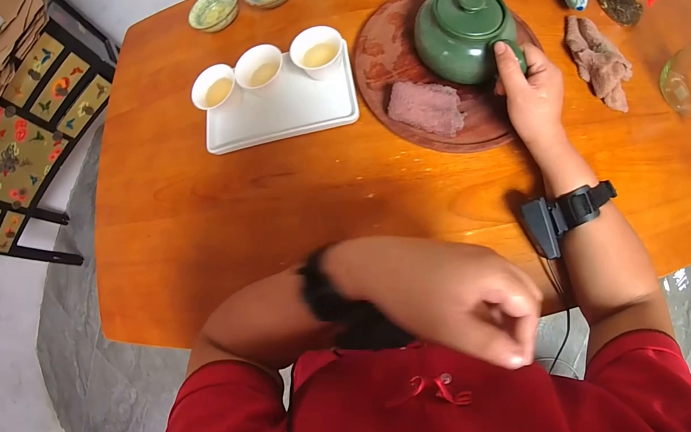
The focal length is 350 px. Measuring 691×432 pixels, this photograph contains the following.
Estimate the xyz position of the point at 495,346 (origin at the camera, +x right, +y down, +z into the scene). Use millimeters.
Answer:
(89, 82, 190)

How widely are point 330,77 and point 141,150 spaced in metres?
0.316

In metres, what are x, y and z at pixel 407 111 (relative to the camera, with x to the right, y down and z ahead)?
(0.066, -0.111, 0.358)

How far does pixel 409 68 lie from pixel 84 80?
962 mm

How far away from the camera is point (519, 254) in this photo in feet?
1.185

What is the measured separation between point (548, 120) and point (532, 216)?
0.101m

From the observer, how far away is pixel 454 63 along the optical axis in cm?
34.3

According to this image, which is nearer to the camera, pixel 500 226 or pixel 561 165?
pixel 561 165

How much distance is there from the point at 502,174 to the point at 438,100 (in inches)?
4.47

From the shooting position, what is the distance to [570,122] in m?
0.365

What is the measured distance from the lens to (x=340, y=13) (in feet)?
1.510

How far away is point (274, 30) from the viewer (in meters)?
0.477

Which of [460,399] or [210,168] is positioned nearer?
[460,399]

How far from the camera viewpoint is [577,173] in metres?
0.291

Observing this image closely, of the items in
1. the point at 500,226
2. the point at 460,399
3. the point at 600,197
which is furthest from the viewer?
the point at 500,226

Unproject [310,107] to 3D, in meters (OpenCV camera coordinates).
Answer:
(-0.044, -0.133, 0.415)

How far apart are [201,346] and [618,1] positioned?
73.6 centimetres

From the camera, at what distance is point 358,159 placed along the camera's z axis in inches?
15.90

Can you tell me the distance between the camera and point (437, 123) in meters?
0.355

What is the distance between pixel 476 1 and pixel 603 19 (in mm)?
290

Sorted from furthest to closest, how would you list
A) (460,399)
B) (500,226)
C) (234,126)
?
1. (234,126)
2. (500,226)
3. (460,399)

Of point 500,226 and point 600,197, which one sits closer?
point 600,197

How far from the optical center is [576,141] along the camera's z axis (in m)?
0.358
